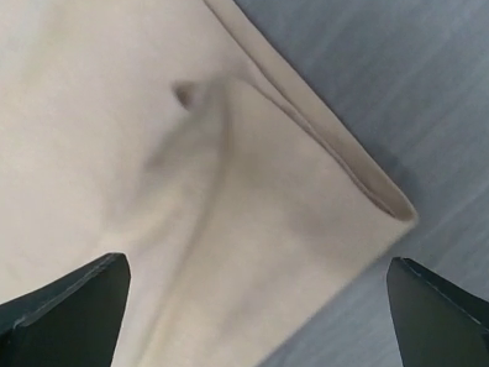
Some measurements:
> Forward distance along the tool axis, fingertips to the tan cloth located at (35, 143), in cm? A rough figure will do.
12cm
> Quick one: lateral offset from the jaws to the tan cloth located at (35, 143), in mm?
left by 124mm
